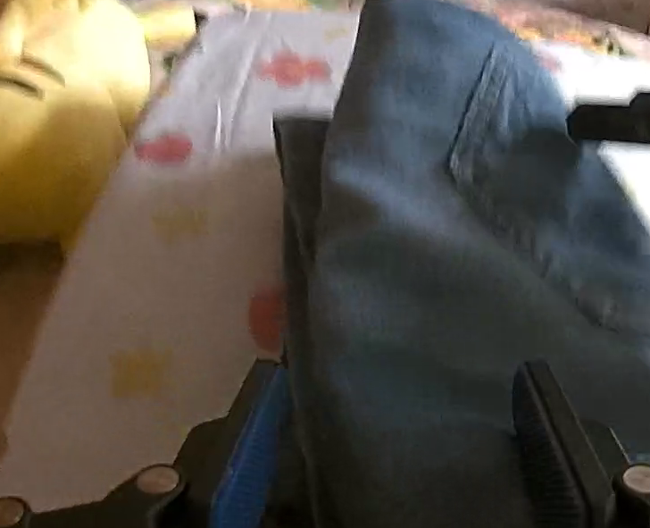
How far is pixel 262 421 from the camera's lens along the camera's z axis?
96 millimetres

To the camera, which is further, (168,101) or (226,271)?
(168,101)

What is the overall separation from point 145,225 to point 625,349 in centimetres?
20.3

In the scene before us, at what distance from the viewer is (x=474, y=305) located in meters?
0.134

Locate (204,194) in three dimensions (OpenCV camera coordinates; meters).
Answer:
(-0.060, -0.033, 0.263)

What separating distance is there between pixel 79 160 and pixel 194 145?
242mm

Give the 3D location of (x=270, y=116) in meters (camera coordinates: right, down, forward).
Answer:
(-0.033, -0.086, 0.317)

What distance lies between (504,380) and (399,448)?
3.1 centimetres

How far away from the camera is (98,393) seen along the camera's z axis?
0.603ft

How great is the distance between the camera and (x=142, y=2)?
107.7 cm

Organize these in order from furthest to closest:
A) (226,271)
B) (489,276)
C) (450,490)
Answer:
(226,271) → (489,276) → (450,490)

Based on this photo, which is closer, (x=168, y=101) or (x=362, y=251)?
(x=362, y=251)

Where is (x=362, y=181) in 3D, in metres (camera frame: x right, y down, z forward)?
(0.011, -0.024, 0.158)

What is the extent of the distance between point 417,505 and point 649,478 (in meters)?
0.050

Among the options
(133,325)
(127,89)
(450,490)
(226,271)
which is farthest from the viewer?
(127,89)

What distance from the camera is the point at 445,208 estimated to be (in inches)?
6.09

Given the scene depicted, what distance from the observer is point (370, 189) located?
0.509ft

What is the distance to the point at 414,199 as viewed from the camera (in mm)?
155

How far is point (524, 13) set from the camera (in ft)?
4.310

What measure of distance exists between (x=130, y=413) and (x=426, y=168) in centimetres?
13.0

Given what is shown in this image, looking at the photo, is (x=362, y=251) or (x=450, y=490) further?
(x=362, y=251)

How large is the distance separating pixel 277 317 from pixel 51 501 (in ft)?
0.366

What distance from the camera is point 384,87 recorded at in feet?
0.594
